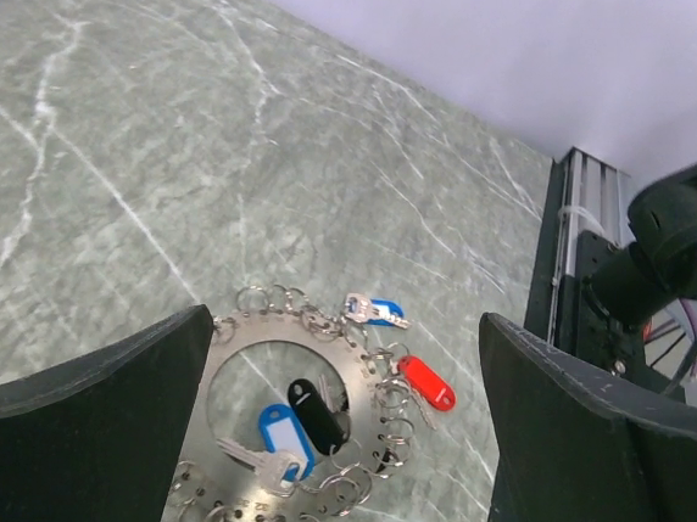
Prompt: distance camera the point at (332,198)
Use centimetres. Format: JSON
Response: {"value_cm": 43.2}

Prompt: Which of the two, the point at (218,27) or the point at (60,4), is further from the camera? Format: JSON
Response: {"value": "point at (218,27)"}

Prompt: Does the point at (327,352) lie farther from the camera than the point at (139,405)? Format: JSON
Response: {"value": true}

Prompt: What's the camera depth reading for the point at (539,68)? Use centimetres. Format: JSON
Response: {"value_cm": 61.4}

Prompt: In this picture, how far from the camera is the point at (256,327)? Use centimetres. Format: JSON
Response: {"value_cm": 32.3}

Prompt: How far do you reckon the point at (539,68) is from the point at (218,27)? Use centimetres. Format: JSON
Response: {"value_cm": 40.4}

